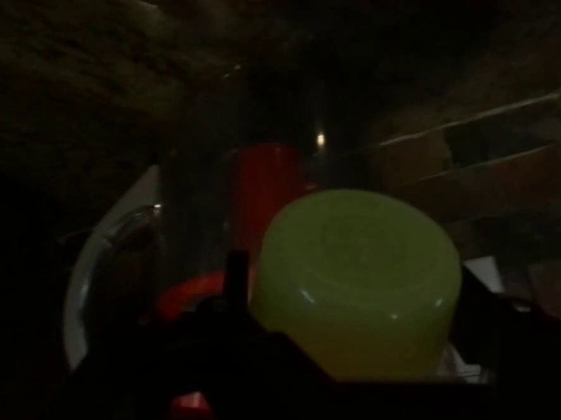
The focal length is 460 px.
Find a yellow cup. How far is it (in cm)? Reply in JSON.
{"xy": [358, 252], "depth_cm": 12.6}
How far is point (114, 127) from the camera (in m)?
0.42
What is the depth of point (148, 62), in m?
0.35
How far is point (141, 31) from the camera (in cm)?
32.1
